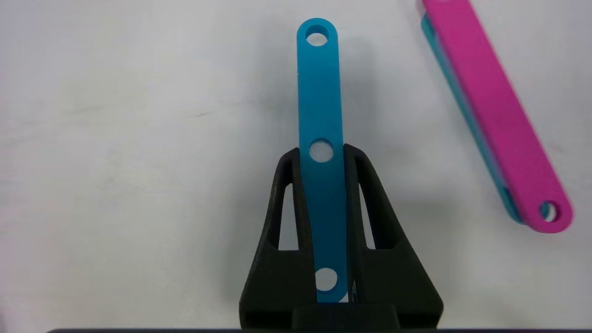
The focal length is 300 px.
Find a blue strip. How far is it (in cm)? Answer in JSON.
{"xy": [319, 116], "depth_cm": 12.7}
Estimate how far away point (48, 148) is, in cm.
15.2
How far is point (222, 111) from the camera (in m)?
0.152
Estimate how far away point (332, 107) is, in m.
0.127
